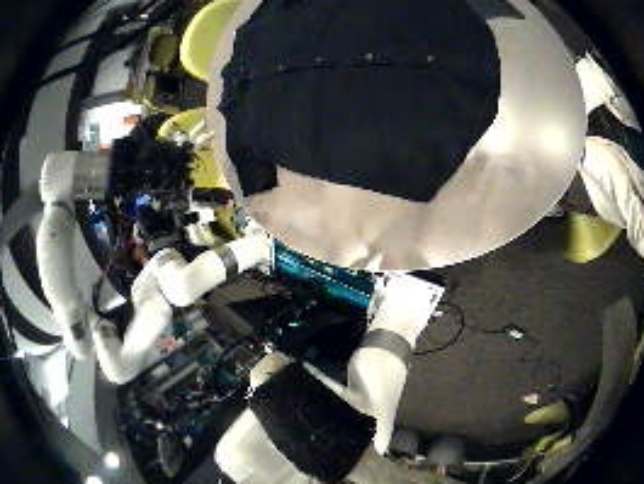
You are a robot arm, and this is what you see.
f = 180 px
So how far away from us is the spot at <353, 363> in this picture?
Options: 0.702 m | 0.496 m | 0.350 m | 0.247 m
0.247 m

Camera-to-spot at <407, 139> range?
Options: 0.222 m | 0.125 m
0.222 m

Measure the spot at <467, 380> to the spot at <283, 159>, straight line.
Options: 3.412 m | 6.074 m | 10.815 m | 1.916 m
1.916 m

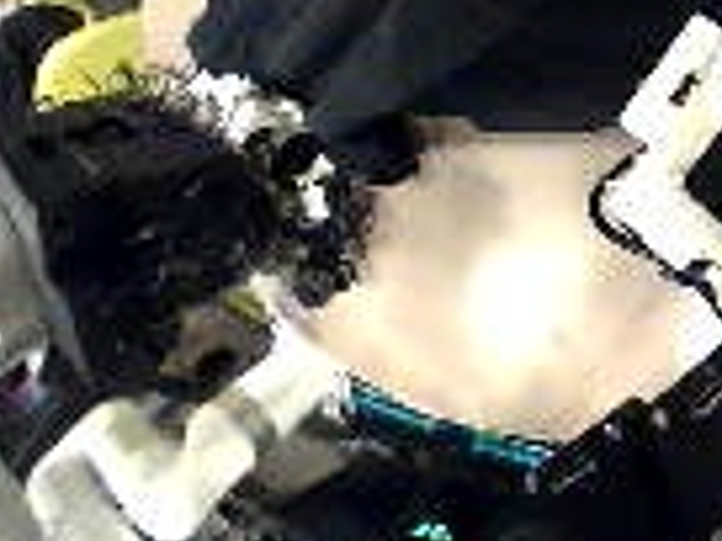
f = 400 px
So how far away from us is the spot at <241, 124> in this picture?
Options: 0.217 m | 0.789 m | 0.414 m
0.217 m

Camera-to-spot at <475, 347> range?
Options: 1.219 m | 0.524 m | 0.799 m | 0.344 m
0.344 m

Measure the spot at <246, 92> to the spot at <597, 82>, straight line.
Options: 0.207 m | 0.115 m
0.207 m

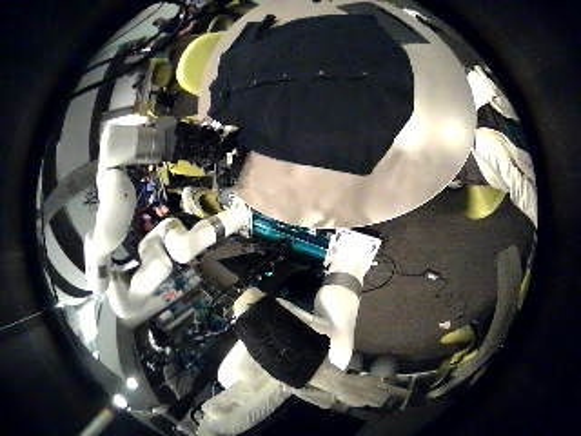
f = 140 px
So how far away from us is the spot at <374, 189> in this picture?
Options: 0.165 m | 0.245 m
0.245 m

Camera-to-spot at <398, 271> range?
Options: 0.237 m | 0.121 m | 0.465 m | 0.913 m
0.913 m

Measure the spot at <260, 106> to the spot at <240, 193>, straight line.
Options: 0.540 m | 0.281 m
0.281 m

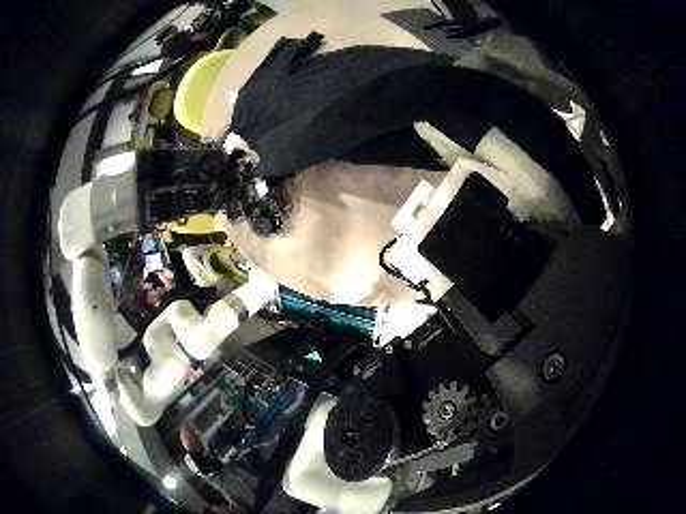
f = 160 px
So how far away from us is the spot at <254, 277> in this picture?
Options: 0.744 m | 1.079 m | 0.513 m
0.513 m

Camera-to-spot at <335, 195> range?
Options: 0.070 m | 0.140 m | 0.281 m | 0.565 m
0.281 m

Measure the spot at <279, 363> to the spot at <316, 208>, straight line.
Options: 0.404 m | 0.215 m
0.404 m

